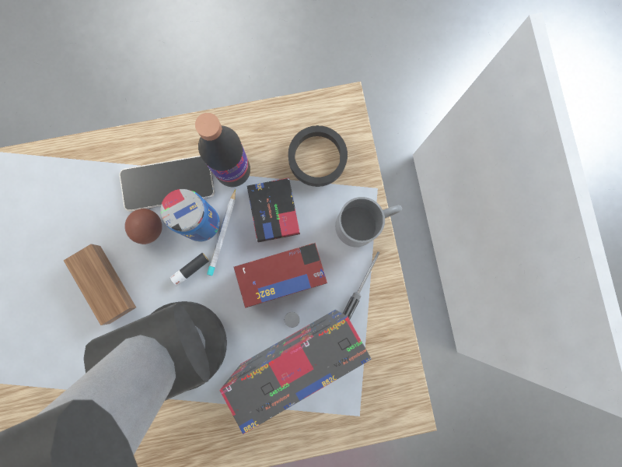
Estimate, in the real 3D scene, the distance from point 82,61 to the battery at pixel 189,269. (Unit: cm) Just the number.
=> 110.1
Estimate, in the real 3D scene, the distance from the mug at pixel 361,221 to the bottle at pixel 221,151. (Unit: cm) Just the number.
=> 27.5
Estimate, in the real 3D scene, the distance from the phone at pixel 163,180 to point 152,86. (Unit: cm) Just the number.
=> 86.2
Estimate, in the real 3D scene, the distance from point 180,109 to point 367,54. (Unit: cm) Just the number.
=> 61.1
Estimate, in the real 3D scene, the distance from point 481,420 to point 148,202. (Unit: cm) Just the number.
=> 117.2
